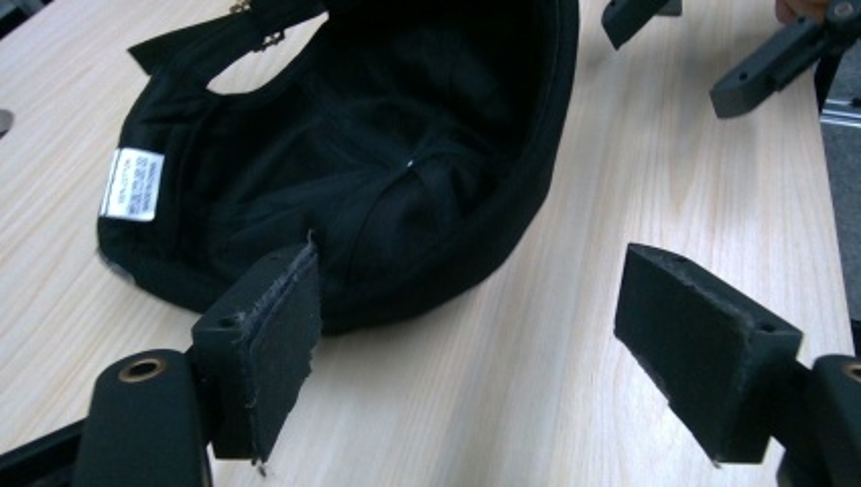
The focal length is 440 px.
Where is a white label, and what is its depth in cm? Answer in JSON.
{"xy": [130, 183], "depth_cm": 19.1}
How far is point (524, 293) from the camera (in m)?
0.199
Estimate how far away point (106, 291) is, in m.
0.221
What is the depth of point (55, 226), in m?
0.247
